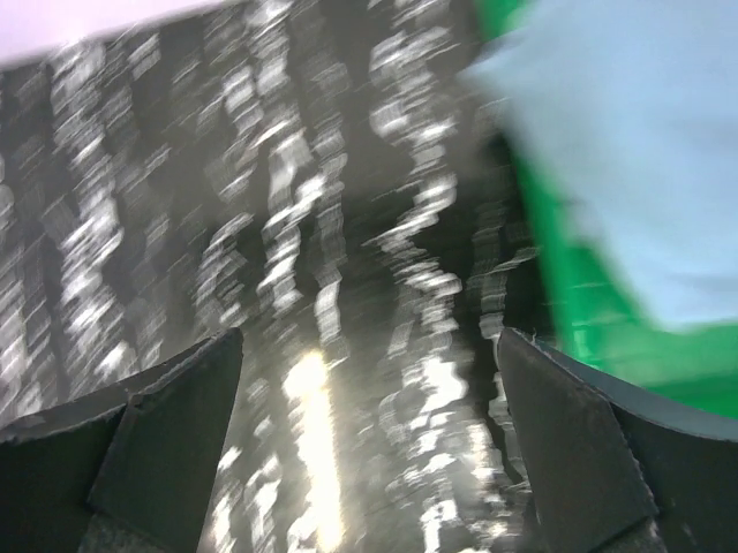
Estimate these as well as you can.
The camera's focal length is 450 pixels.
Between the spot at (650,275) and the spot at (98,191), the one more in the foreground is the spot at (650,275).
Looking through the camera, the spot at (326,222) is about 38.4 centimeters away.
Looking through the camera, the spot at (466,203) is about 35.7 centimeters away.
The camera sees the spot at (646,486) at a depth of 7.0 centimeters.
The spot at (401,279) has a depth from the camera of 36.8 centimeters.
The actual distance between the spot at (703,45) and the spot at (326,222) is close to 27.4 centimeters.
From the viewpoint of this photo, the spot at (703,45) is 25.1 centimeters away.
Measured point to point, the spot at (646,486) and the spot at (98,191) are 49.9 centimeters apart.
